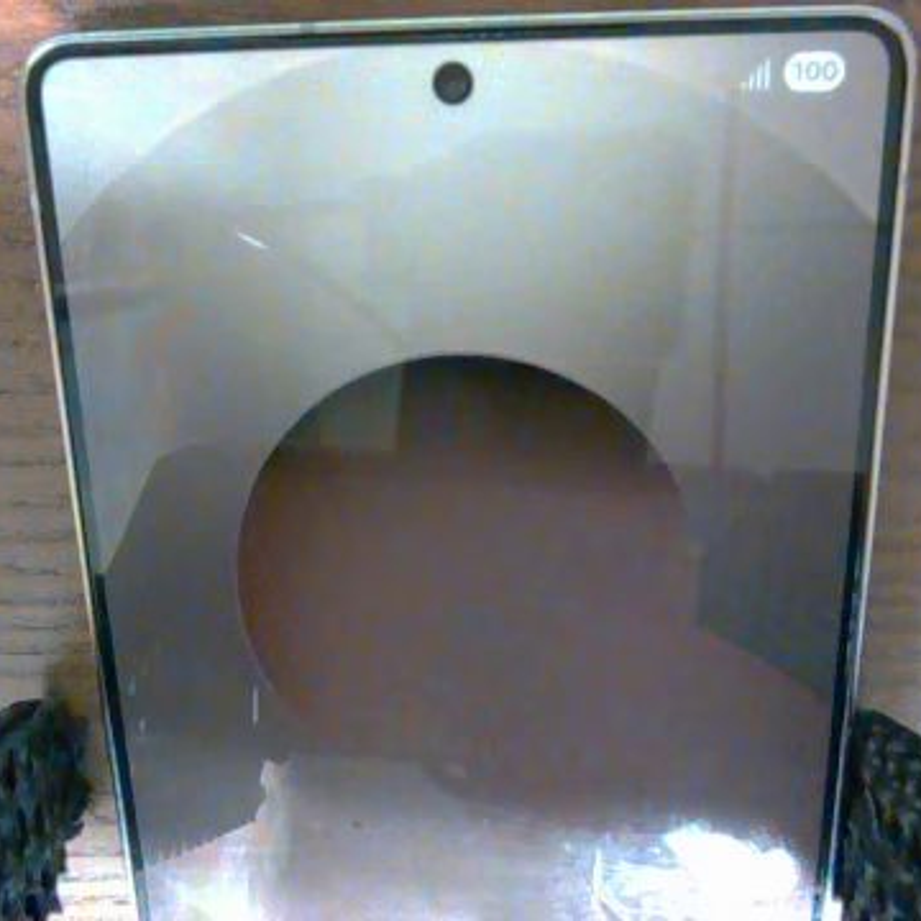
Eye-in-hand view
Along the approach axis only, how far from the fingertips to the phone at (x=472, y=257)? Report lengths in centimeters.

Estimated 0.9 centimeters.

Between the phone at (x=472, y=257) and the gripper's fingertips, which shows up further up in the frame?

In the frame, the phone at (x=472, y=257) appears further up.

